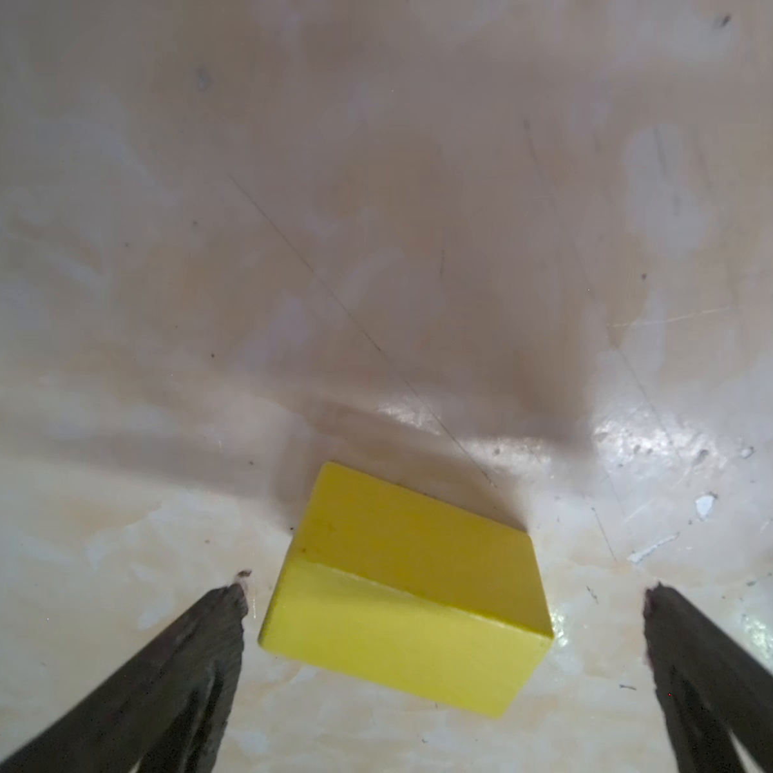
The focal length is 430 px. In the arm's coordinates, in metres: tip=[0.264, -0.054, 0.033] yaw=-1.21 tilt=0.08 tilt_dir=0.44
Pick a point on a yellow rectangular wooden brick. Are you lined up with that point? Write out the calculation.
Yellow rectangular wooden brick: pixel (406, 600)
Where the gripper would land: (434, 615)
Error right in the picture: about -0.006 m
Error up in the picture: about 0.009 m
Picture right, in the arm's axes = (cos(yaw), sin(yaw)) = (cos(-1.21), sin(-1.21)) = (0.353, -0.936)
Picture up, in the arm's axes = (-sin(yaw), cos(yaw)) = (0.936, 0.353)
Move = error right * picture right + error up * picture up = -0.006 * (0.353, -0.936) + 0.009 * (0.936, 0.353) = (0.006, 0.009) m
Target = tip + move = (0.264, -0.054) + (0.006, 0.009) = (0.270, -0.045) m
Length of the move = sqrt(0.006^2 + 0.009^2) = 0.011 m
Lined up (within 0.02 m)? 0.011 < 0.02, so yes
